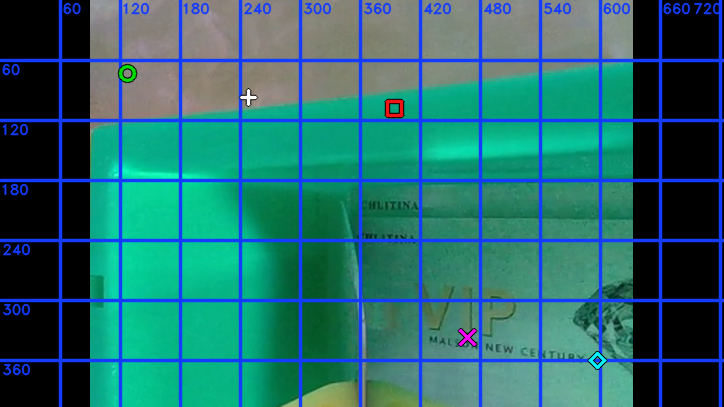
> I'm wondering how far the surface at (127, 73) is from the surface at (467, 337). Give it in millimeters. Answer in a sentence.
The distance of the surface at (467, 337) from the surface at (127, 73) is about 185mm.
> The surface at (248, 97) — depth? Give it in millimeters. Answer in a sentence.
The surface at (248, 97) is at a depth of 196mm.
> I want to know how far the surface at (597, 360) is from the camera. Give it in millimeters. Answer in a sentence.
Looking through the camera, the surface at (597, 360) is about 124mm away.
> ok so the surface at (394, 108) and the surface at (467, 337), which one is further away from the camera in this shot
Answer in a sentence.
Between the surface at (394, 108) and the surface at (467, 337), the greater distance from the camera belongs to the surface at (467, 337).
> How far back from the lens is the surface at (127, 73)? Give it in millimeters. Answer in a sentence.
The picture puts the surface at (127, 73) at a depth of 235mm.
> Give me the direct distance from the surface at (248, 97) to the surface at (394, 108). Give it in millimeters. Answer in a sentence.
From the surface at (248, 97) to the surface at (394, 108) it is 131mm.
